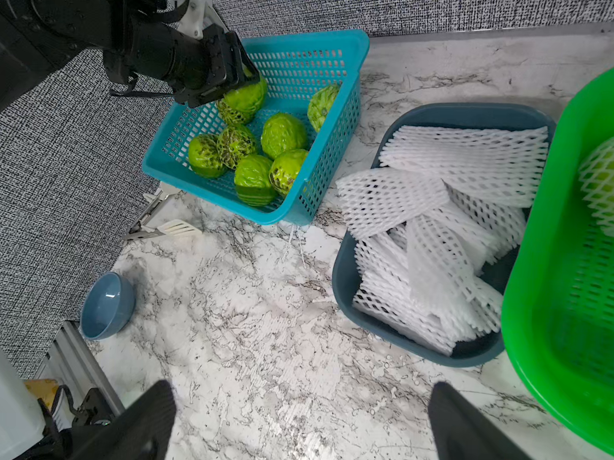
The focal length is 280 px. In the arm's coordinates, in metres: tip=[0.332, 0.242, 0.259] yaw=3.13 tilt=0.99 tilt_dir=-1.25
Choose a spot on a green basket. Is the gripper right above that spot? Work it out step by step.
Green basket: pixel (525, 309)
Spot straight below the gripper: (412, 392)
Offset right in the picture ≈ 0.097 m
Offset up in the picture ≈ 0.052 m
Picture right, in the arm's axes = (cos(yaw), sin(yaw)) = (cos(3.13), sin(3.13)) = (-1.000, 0.012)
Picture up, in the arm's axes = (-sin(yaw), cos(yaw)) = (-0.012, -1.000)
Move = offset right * picture right + offset up * picture up = 0.097 * (-1.000, 0.012) + 0.052 * (-0.012, -1.000) = (-0.098, -0.051) m
New position = tip + move = (0.332, 0.242) + (-0.098, -0.051) = (0.234, 0.191) m
Length of the move = sqrt((-0.098)^2 + (-0.051)^2) = 0.110 m
Lined up (within 0.02 m)? 0.110 >= 0.02, so no
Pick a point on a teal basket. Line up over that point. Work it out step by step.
Teal basket: pixel (305, 38)
Spot straight below the gripper: (412, 392)
Offset right in the picture ≈ -0.066 m
Offset up in the picture ≈ 0.420 m
Picture right, in the arm's axes = (cos(yaw), sin(yaw)) = (cos(3.13), sin(3.13)) = (-1.000, 0.012)
Picture up, in the arm's axes = (-sin(yaw), cos(yaw)) = (-0.012, -1.000)
Move = offset right * picture right + offset up * picture up = -0.066 * (-1.000, 0.012) + 0.420 * (-0.012, -1.000) = (0.061, -0.421) m
New position = tip + move = (0.332, 0.242) + (0.061, -0.421) = (0.393, -0.179) m
Length of the move = sqrt(0.061^2 + (-0.421)^2) = 0.425 m
Lined up already (within 0.02 m)? 0.425 >= 0.02, so no
